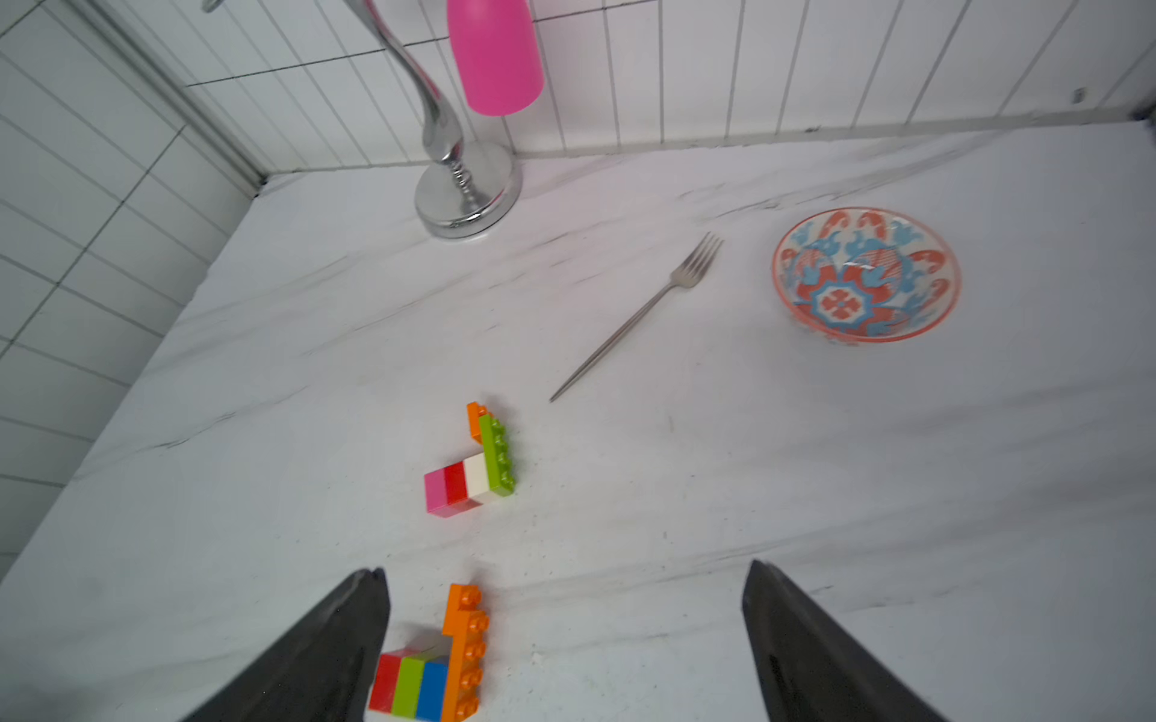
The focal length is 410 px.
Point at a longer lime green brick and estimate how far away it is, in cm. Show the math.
Pixel: (500, 472)
Edge pixels: (490, 416), (505, 495)
Size in pixels = √((505 - 490)² + (495 - 416)²) = 80 px
Actual size ≈ 6.6 cm
Distance = focal length × actual size / size in pixels = 410 × 6.6 / 80 = 33.8 cm
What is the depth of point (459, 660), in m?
0.289
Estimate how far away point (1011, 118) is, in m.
0.414
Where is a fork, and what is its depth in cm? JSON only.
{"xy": [688, 274], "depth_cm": 41.3}
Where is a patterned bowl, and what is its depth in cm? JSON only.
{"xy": [864, 269], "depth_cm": 34.8}
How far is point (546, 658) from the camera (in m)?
0.301
